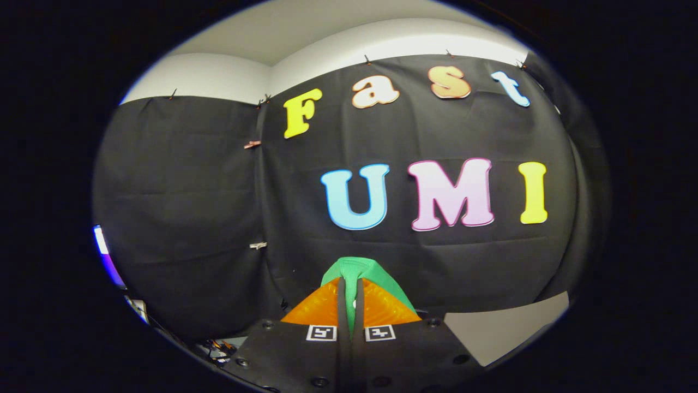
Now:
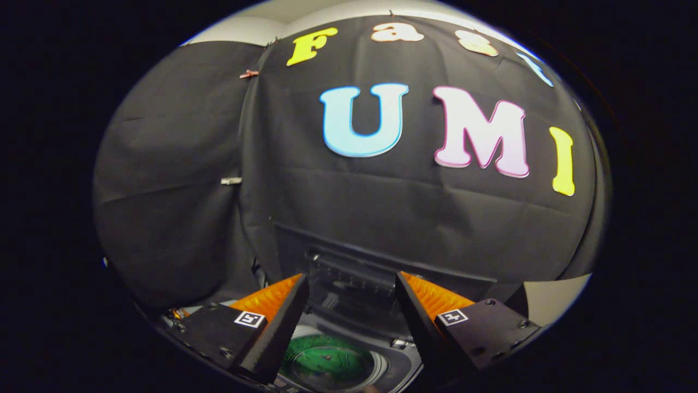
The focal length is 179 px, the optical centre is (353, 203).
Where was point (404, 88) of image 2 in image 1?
[385, 168]
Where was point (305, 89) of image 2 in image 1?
[307, 168]
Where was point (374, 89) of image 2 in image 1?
[362, 172]
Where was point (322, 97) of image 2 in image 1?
[322, 179]
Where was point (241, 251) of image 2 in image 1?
[272, 297]
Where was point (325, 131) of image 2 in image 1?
[330, 211]
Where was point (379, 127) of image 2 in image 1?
[369, 207]
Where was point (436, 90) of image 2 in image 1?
[410, 168]
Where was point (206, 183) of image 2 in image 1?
[238, 248]
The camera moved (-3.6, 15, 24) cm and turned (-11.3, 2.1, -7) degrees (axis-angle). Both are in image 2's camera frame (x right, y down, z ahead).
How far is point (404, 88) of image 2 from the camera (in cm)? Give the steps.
In image 1: (385, 168)
Lens distortion: too large to triangulate
Estimated depth ≈ 46.5 cm
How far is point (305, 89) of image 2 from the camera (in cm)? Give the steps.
In image 1: (307, 168)
Lens distortion: too large to triangulate
Estimated depth ≈ 58.7 cm
